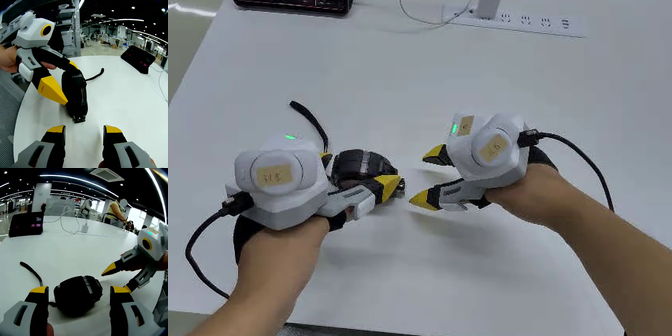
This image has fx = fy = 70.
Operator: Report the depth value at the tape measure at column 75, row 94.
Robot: 12.6 cm.
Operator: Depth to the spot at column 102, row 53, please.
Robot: 275.8 cm.
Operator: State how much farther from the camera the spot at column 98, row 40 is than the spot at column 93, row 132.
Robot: 436.3 cm.
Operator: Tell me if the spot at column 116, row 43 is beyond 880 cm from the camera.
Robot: No.
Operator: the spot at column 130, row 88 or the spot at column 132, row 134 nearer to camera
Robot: The spot at column 132, row 134.
